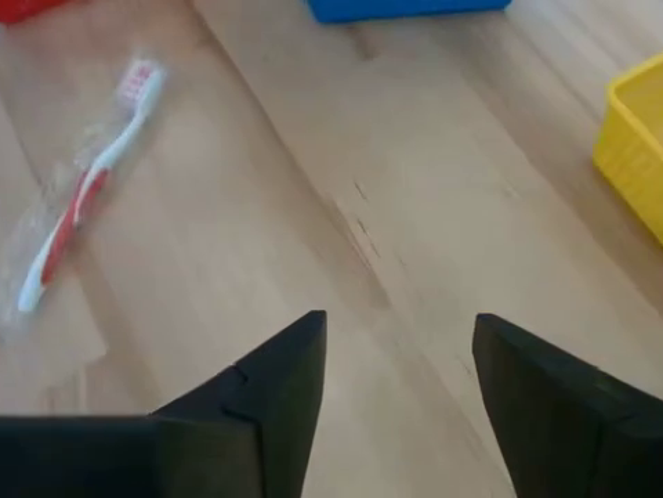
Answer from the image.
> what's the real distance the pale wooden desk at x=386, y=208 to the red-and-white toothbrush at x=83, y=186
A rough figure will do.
171 mm
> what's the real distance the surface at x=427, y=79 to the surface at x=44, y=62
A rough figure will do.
250 mm
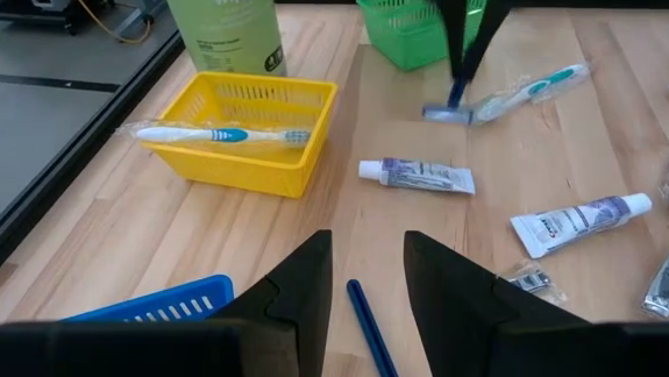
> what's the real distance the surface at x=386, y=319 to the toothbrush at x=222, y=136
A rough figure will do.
211 mm
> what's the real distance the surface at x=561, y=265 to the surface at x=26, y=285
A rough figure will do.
424 mm
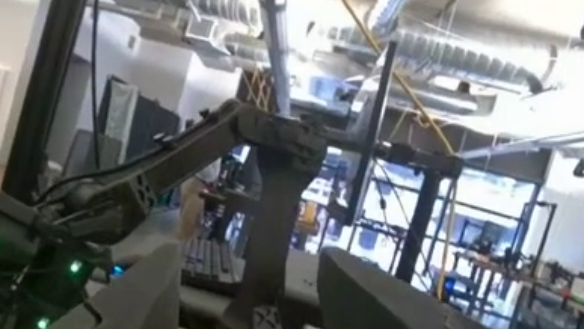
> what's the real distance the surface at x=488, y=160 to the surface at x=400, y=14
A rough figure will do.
1769 mm
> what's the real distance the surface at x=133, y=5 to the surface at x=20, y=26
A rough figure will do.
1118 mm
